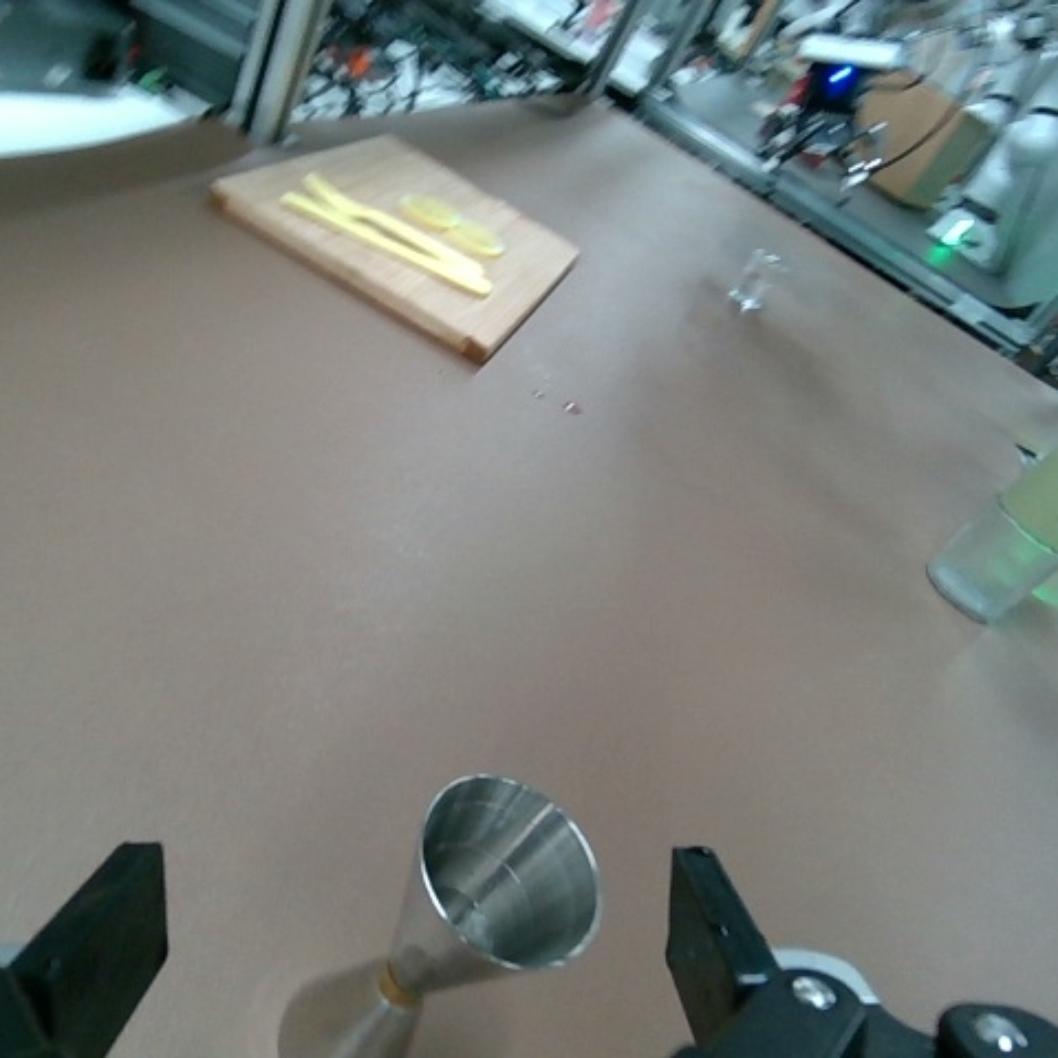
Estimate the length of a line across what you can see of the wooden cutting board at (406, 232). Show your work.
Physical size ≈ 23.8 cm
Opposite edges: (286, 161), (532, 307)
Size in pixels = √((532 - 286)² + (307 - 161)²) = 286 px
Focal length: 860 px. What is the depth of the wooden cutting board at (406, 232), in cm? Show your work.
Depth = focal length · physical size / size in pixels = 860 · 23.8 / 286 = 71.6 cm
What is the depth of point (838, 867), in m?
0.424
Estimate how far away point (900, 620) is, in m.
0.647
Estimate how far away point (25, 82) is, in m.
0.628
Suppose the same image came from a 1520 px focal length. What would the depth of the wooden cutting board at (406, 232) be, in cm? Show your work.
Depth = focal length · physical size / size in pixels = 1520 · 23.8 / 286 = 126.5 cm
